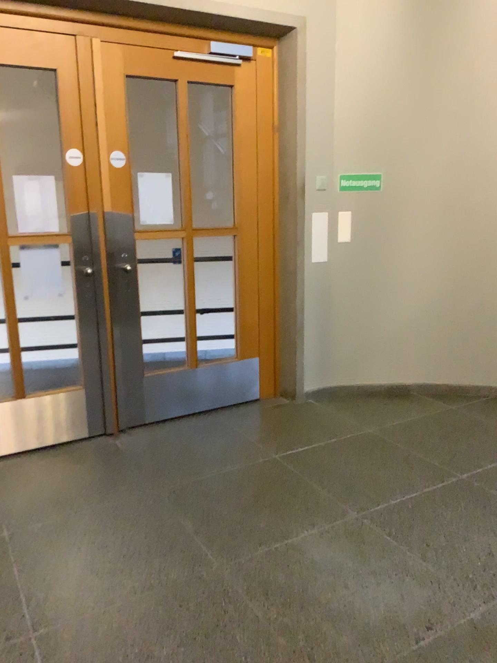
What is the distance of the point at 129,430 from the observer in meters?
3.45

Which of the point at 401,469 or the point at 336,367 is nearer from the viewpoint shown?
the point at 401,469

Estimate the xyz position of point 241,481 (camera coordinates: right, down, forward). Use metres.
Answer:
(-0.03, 0.79, 2.77)

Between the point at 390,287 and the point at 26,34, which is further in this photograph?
the point at 390,287

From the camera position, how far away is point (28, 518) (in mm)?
2469

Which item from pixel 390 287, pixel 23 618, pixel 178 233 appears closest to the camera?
pixel 23 618

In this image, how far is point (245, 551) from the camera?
7.27 ft

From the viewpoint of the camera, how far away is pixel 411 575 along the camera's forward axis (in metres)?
2.08

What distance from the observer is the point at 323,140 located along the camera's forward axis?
3.64 m

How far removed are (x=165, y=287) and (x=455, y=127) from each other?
2172 mm

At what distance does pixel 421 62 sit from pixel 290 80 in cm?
90

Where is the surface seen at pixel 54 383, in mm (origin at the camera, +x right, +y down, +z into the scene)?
(-1233, 377, 3535)

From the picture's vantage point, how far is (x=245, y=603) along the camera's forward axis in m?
1.94

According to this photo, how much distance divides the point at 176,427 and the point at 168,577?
1.45 metres

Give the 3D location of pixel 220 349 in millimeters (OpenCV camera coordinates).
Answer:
(-188, 174, 3789)

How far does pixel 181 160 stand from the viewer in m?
3.32

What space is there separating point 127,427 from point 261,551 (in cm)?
152

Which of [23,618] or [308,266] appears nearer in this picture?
[23,618]

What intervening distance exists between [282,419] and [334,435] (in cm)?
40

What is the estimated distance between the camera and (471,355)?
156 inches

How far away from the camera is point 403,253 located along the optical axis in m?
3.85

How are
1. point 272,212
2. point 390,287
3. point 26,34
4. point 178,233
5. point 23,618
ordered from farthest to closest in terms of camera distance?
point 390,287 > point 272,212 > point 178,233 > point 26,34 > point 23,618

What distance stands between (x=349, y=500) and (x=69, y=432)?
1.68 meters
